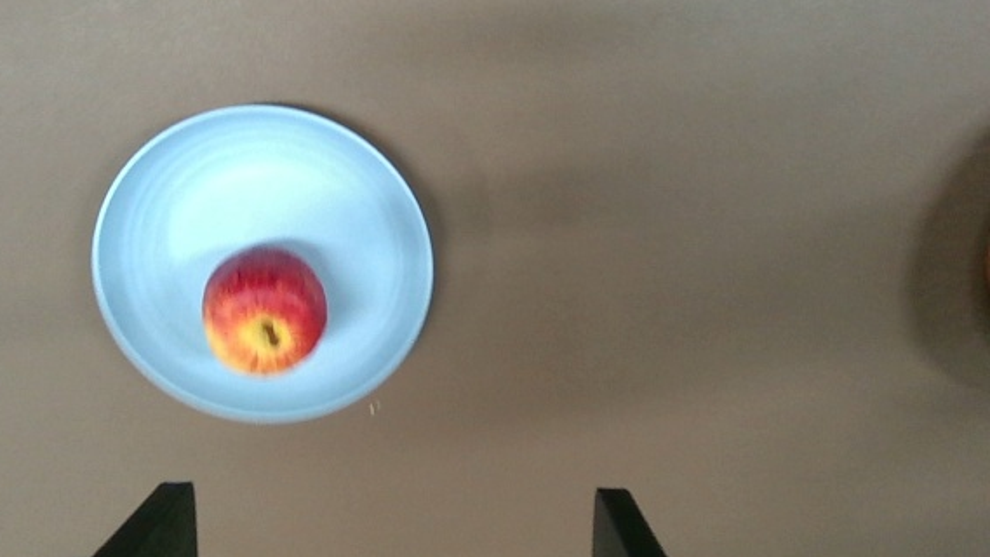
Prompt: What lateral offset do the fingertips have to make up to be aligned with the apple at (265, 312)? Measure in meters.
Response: To line the gripper up with the apple at (265, 312), it needs to move 0.085 m to the left.

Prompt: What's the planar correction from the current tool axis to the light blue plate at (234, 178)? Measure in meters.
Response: To center the light blue plate at (234, 178) on the tool axis, the gripper moves 0.113 m to the left and 0.097 m up.

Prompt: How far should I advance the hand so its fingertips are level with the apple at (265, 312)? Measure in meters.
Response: In the pointing direction, the distance still to close between the jaws and the apple at (265, 312) is 0.209 m.

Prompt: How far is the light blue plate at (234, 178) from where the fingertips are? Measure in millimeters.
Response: The light blue plate at (234, 178) sits 289 mm from the gripper's fingertips.

